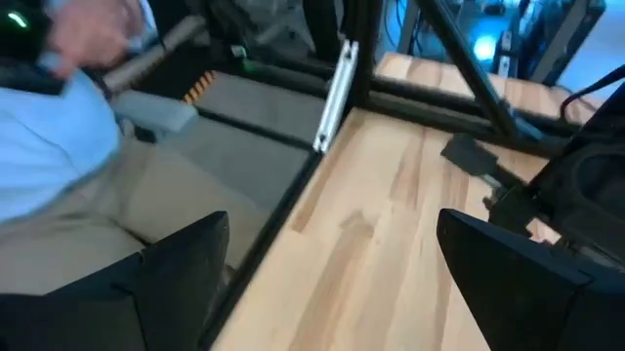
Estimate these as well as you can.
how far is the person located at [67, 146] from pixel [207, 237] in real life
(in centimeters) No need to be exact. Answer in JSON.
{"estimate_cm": 62}

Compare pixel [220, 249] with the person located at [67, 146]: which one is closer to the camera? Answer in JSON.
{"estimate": "pixel [220, 249]"}

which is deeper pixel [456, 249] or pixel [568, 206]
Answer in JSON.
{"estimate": "pixel [568, 206]"}

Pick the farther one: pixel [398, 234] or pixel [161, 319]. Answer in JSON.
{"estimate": "pixel [398, 234]"}

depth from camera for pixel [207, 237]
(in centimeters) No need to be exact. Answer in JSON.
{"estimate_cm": 9}

